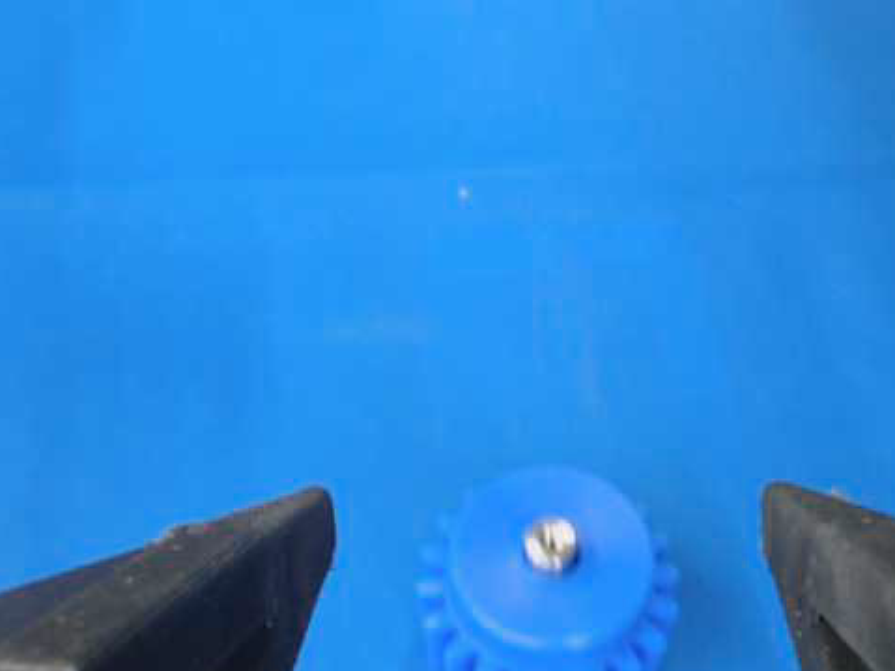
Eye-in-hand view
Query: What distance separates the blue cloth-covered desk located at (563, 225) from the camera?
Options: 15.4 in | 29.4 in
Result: 15.4 in
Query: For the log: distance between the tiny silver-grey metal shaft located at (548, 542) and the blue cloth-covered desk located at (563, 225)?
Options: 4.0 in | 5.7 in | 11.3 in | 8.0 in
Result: 5.7 in
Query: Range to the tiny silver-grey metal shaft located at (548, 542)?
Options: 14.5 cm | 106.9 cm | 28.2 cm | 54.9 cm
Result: 28.2 cm
